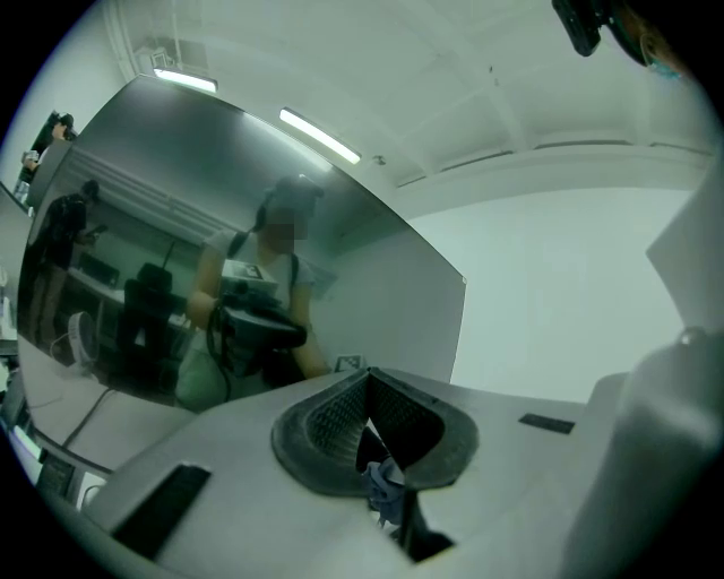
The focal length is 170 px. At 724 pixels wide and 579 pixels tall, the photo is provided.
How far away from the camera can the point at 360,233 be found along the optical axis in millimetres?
181

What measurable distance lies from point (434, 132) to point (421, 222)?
1.398 meters

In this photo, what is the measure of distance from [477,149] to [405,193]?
1590mm

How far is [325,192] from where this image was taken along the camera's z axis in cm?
15.3

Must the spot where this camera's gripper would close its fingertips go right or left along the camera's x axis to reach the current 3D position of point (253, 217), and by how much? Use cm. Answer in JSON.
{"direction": "left", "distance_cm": 9.6}

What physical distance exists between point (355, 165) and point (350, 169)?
145mm

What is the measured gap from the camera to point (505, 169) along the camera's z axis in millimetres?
1643

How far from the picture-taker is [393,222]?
213 mm

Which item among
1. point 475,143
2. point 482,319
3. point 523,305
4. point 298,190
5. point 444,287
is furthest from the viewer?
point 475,143

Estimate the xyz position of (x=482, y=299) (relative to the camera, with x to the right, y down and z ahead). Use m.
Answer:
(1.045, 0.126, 1.351)

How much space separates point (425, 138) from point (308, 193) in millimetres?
3035

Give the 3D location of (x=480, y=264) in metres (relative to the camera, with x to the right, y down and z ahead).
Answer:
(1.104, -0.203, 1.459)

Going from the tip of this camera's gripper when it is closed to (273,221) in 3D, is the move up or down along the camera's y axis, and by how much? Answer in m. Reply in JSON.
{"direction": "up", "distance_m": 0.106}

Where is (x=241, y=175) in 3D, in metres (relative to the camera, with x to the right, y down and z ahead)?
(-0.098, -0.087, 0.104)

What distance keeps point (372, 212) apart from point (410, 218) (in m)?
2.923

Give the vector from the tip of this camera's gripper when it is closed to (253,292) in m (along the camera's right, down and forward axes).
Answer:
(-0.095, -0.048, 0.009)

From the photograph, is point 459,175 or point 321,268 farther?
point 459,175

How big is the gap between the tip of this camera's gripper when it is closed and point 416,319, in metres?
0.154

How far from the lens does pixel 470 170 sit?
201.4cm

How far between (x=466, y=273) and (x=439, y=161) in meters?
2.195

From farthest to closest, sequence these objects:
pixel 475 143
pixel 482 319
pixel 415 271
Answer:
pixel 475 143 > pixel 482 319 > pixel 415 271

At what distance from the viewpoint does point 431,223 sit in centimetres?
212.0

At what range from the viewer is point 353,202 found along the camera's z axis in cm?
17.4

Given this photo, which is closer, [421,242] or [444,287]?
[421,242]

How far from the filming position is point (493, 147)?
1.674 metres

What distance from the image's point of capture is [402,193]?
10.732ft

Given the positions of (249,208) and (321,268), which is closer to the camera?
(249,208)
